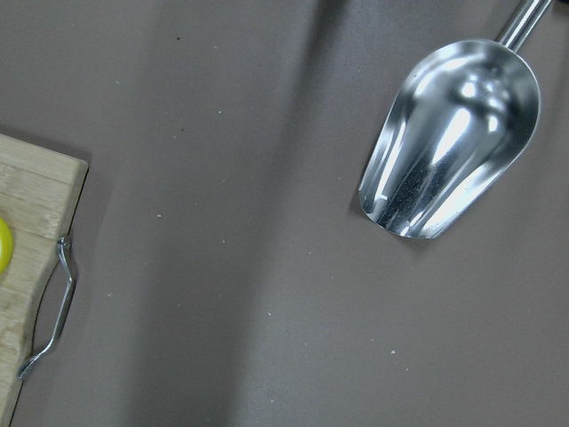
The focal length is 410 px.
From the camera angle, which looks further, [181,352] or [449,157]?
[181,352]

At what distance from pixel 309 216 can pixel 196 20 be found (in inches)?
7.18

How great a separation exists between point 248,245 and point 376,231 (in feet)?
0.338

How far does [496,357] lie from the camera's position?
326 mm

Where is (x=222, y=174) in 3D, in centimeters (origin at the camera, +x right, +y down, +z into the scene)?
(-5.0, -3.0, 33.0)

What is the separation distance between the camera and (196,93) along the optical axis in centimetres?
33.0

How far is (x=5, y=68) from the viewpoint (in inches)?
13.08

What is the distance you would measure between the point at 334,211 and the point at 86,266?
0.672 feet

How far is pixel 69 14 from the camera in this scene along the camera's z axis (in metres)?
0.332

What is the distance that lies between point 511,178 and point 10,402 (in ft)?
1.427

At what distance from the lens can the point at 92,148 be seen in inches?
13.05

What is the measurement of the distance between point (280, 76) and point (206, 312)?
199mm

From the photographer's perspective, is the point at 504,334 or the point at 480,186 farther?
the point at 504,334

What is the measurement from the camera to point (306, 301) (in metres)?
0.329

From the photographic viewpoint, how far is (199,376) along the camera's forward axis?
33.1 cm

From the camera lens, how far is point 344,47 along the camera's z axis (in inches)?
12.90

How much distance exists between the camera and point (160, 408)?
331 mm

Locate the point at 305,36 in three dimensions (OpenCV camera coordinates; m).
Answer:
(0.016, -0.141, 0.328)

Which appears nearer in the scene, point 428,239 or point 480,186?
point 480,186

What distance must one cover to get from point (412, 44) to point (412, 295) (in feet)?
0.657

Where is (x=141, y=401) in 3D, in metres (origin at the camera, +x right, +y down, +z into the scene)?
(-0.116, 0.153, 0.331)
